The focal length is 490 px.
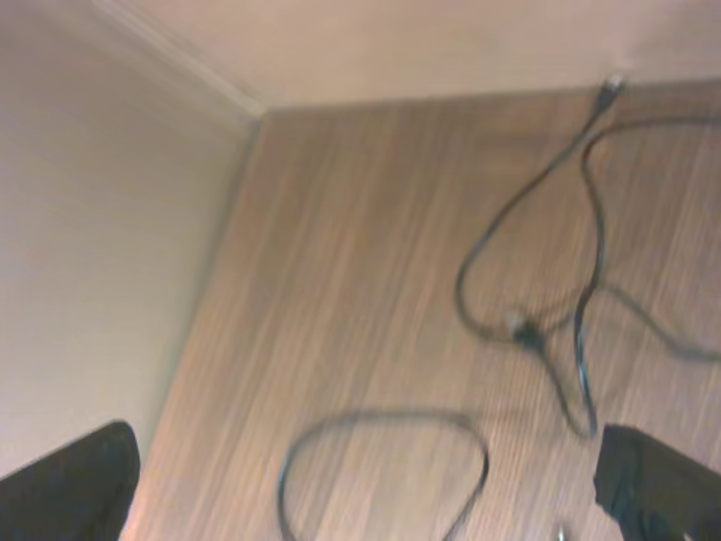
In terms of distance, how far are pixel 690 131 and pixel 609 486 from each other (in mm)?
287

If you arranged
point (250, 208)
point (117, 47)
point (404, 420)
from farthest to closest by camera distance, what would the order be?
point (250, 208) > point (117, 47) > point (404, 420)

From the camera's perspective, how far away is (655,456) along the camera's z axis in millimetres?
78

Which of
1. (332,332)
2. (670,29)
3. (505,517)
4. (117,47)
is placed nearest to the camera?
(670,29)

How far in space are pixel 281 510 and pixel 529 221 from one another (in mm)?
306

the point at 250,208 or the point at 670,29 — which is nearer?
the point at 670,29

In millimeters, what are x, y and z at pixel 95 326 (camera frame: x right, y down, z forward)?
(-266, 57, 494)

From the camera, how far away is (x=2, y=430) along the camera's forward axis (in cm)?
44.7

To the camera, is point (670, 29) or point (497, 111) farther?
point (497, 111)

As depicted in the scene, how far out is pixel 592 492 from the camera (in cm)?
27.5

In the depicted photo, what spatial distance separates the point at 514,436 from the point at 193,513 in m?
0.330

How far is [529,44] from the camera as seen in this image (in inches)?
12.27

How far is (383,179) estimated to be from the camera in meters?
0.439

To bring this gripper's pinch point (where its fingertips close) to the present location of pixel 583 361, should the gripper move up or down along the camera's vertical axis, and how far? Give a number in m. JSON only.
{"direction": "down", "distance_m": 0.022}

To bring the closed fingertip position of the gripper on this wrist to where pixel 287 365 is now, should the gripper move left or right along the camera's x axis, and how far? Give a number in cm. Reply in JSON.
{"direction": "left", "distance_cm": 6.9}

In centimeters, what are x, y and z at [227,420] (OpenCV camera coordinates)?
(-12.8, 14.5, 47.5)

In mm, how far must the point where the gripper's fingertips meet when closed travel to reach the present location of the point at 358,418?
302

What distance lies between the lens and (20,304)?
1.453 ft

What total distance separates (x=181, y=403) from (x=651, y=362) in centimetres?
44.7

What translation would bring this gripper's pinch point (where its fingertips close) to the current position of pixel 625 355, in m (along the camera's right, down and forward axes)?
(0.156, 0.016, 0.189)

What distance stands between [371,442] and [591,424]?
16.0 centimetres

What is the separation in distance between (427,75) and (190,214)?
30.8 centimetres

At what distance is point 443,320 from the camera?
0.364 m

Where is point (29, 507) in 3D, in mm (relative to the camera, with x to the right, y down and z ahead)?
(-45, 32, 67)

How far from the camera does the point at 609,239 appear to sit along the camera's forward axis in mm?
308

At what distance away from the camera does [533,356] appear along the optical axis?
0.316 meters

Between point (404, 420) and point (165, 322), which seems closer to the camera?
point (404, 420)
